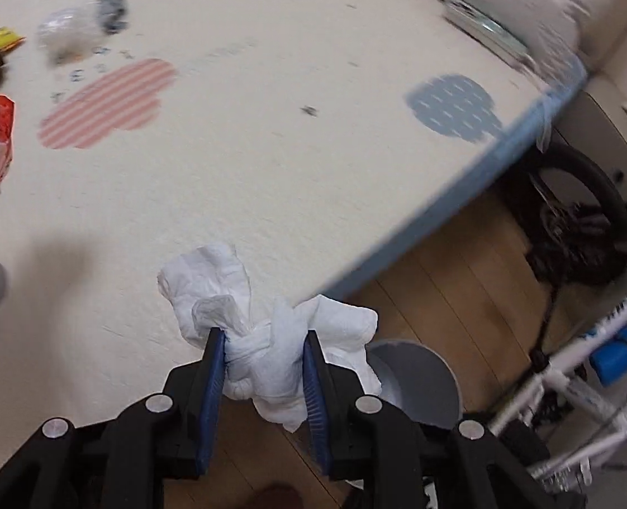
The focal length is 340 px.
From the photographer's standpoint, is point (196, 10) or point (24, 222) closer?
point (24, 222)

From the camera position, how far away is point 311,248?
0.252 meters

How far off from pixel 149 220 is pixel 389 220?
187 mm

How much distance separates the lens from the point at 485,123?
0.348 meters

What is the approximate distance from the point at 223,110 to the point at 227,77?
0.162 feet

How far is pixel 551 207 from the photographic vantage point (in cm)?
74.0

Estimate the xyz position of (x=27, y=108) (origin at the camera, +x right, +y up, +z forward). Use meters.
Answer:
(-0.314, 0.169, 0.260)

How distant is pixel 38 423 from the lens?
164 mm

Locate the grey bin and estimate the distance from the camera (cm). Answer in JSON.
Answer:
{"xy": [419, 382], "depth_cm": 55.3}

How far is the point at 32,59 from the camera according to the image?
0.950 ft

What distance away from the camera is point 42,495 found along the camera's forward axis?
0.119ft

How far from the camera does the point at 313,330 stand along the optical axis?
11.9 centimetres

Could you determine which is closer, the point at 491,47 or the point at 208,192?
the point at 208,192

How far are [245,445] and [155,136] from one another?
0.603 metres

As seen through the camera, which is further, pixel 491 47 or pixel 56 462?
pixel 491 47

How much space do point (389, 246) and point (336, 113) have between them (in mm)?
137

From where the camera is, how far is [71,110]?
267 mm

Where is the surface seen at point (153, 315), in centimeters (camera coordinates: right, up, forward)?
(-10.8, -4.2, 21.4)
